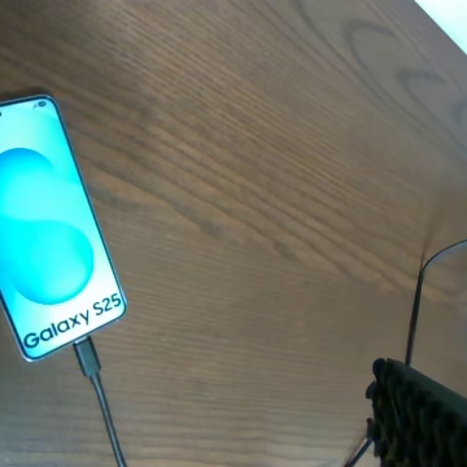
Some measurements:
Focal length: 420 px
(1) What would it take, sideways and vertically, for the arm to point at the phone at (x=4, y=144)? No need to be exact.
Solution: Left: 10 centimetres, up: 1 centimetre
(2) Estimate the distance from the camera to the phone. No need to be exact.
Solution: 24 centimetres
